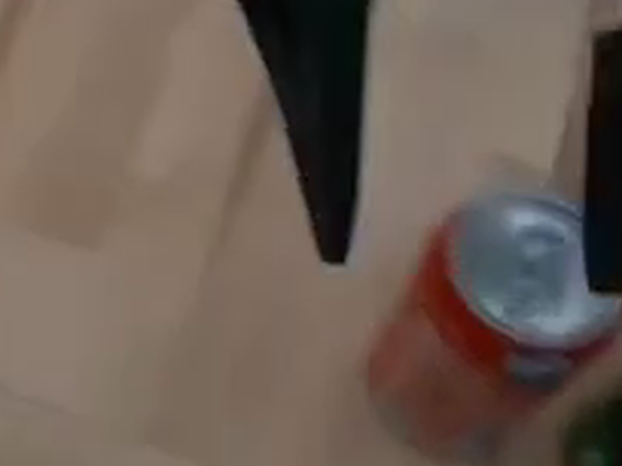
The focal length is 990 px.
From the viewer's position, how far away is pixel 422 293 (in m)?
0.322

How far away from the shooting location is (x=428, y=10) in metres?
0.501

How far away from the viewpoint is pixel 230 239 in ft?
1.422

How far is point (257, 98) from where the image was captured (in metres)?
0.467

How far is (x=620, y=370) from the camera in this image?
0.431 metres

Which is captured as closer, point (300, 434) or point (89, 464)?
point (89, 464)

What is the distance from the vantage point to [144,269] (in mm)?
422

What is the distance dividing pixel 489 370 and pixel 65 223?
0.203 metres

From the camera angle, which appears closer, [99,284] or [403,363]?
[403,363]

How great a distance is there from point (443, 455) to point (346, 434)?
0.040 metres

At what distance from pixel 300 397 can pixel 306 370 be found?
0.012 m

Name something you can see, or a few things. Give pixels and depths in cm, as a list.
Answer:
- red can (495, 318): 30.4 cm

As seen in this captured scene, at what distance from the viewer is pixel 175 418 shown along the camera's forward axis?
0.394 m

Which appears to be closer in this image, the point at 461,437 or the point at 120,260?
the point at 461,437

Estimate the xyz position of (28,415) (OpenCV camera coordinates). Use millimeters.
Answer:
(-73, 47, 247)

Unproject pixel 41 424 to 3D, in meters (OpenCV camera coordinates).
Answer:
(-0.070, 0.050, 0.247)

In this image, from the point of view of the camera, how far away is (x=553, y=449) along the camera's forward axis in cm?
41.1

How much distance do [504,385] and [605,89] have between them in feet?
0.332
